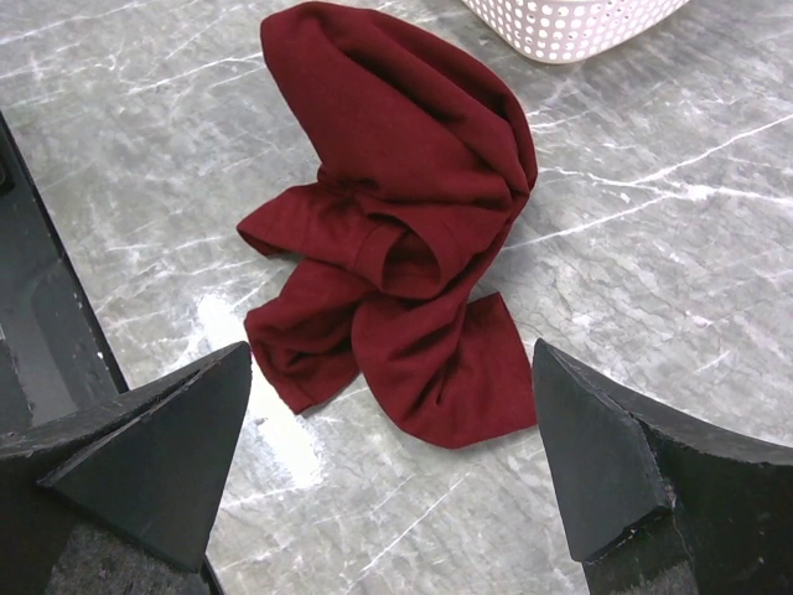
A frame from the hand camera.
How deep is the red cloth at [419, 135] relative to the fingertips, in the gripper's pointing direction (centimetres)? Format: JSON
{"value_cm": 17.1}
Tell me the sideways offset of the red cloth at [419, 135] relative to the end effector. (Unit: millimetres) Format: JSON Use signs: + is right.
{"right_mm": 11}
